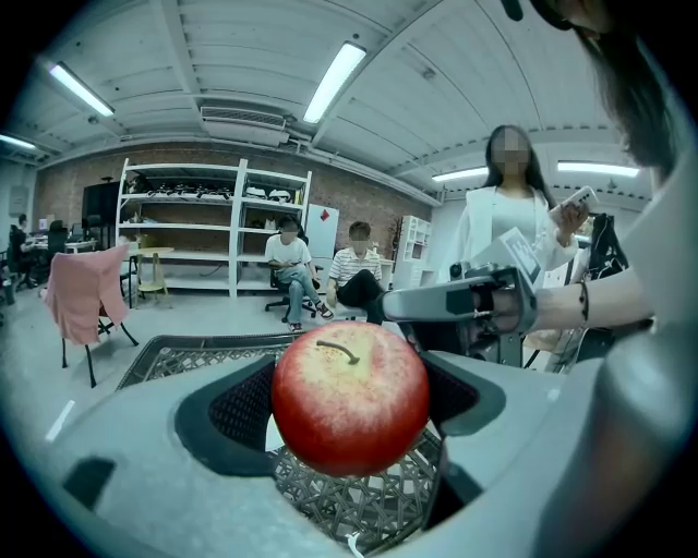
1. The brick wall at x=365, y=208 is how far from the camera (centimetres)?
Roughly 368.1 cm.
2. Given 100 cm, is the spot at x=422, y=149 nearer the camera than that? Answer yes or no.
No.
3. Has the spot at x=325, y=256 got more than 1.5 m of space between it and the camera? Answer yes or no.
Yes.
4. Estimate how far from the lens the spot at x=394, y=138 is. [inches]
Roughly 93.0 in.
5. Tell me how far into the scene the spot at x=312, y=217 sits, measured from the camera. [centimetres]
Roughly 259.6 cm.
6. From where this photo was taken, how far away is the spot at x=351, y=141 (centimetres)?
Roughly 261.7 cm.
